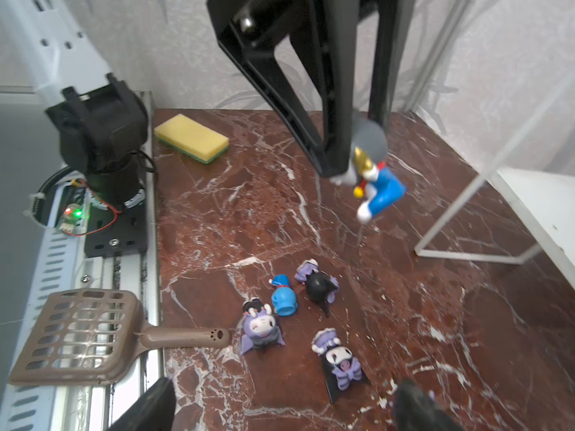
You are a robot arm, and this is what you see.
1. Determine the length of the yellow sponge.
0.123 metres
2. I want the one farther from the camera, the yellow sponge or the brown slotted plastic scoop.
the yellow sponge
